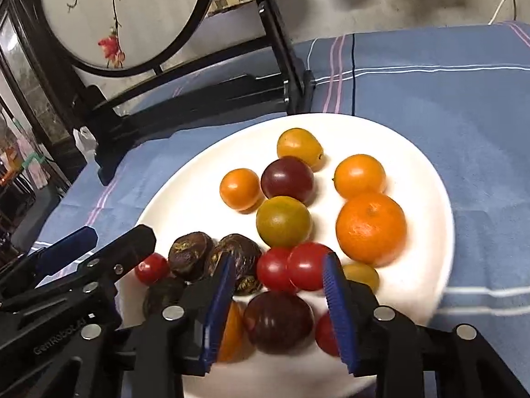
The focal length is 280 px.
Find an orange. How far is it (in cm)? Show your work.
Location: (371, 223)
Edges: (360, 262), (382, 193)
Size in pixels = √((382 − 360)² + (262 − 193)²) = 72 px
True size ≈ 4.3 cm
Distance from the camera = focal length × true size / size in pixels = 280 × 4.3 / 72 = 16.7 cm
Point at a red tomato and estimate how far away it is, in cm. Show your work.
Location: (305, 264)
Edges: (301, 289), (312, 242)
Size in pixels = √((312 − 301)² + (289 − 242)²) = 48 px
True size ≈ 2.7 cm
Distance from the camera = focal length × true size / size in pixels = 280 × 2.7 / 48 = 15.8 cm
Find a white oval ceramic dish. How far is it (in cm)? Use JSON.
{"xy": [264, 384], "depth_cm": 13.3}
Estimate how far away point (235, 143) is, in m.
0.286
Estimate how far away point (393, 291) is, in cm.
15.2
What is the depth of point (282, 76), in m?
0.290
